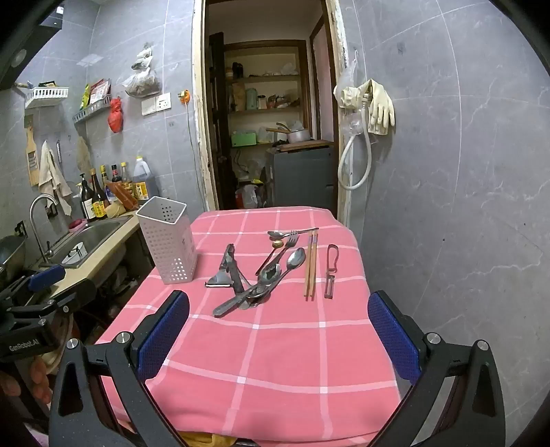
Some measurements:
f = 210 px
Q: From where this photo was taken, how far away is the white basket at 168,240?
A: The white basket at 168,240 sits about 36.2 centimeters away.
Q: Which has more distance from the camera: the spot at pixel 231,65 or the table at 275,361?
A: The spot at pixel 231,65 is farther.
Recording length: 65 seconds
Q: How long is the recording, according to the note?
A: The recording is 65 seconds long.
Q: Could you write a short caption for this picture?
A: Kitchen utensils lie on a pink checked tablecloth in a grey-tiled kitchen.
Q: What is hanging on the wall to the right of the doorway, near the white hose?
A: A pair of pale gloves is hanging there.
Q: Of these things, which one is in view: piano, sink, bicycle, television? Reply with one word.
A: Sink
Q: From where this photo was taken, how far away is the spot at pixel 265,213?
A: Maybe 67.1 centimeters.
